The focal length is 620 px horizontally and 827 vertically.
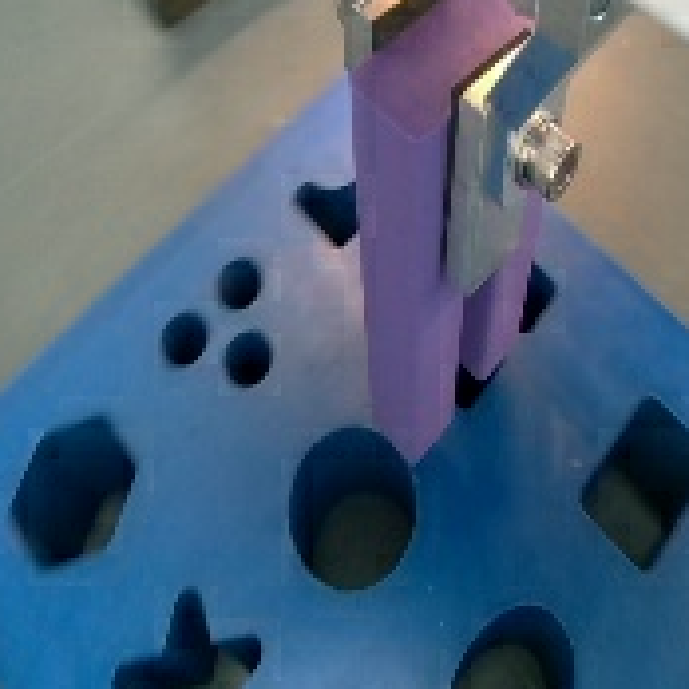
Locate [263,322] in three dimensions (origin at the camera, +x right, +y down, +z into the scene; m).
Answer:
(-0.030, -0.006, 0.240)

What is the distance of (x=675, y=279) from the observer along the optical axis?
284 millimetres

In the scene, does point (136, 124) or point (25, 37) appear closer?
point (136, 124)

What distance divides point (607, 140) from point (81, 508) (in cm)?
28.7

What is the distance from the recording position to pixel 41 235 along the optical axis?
0.336 m

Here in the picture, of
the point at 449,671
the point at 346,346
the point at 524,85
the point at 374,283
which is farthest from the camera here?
the point at 346,346

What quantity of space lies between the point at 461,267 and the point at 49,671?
160 mm

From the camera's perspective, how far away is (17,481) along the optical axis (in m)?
0.226

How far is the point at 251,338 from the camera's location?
9.48 inches

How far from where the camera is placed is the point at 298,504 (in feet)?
0.728

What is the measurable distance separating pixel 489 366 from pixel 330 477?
0.236 feet

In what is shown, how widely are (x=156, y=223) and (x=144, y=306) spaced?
0.092m

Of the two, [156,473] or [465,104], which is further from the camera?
[156,473]

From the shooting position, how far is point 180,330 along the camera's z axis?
0.248 meters

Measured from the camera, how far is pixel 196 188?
338 millimetres

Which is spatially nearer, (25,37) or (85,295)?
(85,295)

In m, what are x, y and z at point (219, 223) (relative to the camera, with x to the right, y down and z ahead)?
(-0.051, -0.037, 0.260)

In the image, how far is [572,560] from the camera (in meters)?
0.193

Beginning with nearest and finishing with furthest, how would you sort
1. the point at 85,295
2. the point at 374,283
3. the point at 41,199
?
the point at 374,283 < the point at 85,295 < the point at 41,199

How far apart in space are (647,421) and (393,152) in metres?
0.149

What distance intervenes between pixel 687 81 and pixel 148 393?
30.8 centimetres

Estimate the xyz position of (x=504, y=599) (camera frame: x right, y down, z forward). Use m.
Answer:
(0.050, 0.060, 0.191)

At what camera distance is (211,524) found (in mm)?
211
